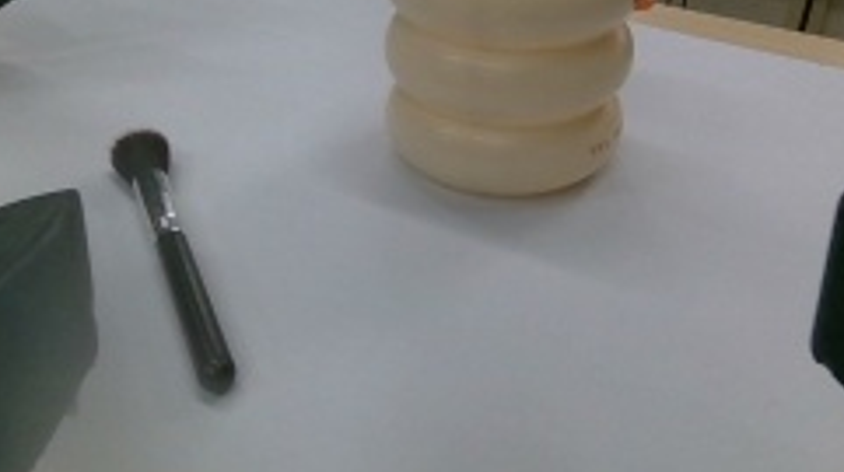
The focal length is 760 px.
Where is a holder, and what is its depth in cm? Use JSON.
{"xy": [509, 47], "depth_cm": 27.5}
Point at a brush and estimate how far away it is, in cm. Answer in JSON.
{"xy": [176, 256], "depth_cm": 26.6}
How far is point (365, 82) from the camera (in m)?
0.41
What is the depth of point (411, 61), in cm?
30.0
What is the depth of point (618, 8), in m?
0.28
